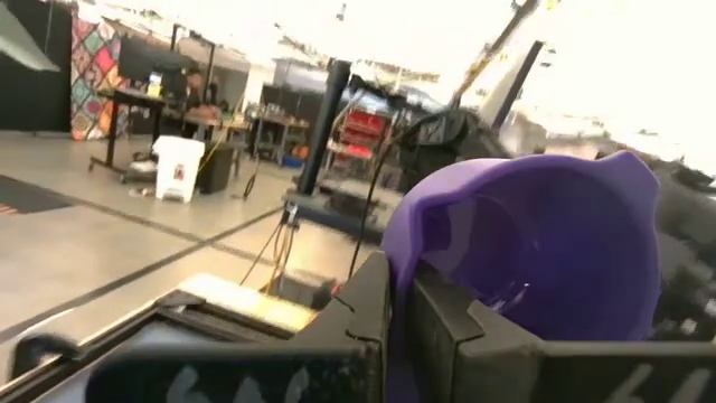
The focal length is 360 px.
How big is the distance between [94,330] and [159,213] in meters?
1.82

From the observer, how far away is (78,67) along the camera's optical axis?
4.82 meters

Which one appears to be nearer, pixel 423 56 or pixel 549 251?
pixel 549 251

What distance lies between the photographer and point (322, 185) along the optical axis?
1137 mm

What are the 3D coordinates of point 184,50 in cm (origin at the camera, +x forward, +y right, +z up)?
(459.5, -226.5, 197.2)

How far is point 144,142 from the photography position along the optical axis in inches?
188.50

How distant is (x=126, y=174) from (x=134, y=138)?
41.55 inches

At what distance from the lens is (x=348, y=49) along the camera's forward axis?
4207 millimetres

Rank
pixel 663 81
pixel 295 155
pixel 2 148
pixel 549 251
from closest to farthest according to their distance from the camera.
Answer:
1. pixel 549 251
2. pixel 663 81
3. pixel 2 148
4. pixel 295 155

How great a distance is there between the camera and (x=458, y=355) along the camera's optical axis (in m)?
0.06

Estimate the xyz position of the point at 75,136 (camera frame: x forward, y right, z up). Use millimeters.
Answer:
(5120, -4081, 989)

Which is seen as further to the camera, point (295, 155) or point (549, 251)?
point (295, 155)

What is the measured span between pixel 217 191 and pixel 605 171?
475.7 centimetres

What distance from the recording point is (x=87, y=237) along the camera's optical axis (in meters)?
2.54

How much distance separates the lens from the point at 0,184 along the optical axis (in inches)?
119.58

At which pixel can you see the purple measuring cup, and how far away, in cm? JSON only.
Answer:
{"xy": [537, 252], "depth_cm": 13.2}

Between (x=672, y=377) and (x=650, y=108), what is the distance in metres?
4.44

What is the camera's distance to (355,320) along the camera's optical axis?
6.5 centimetres
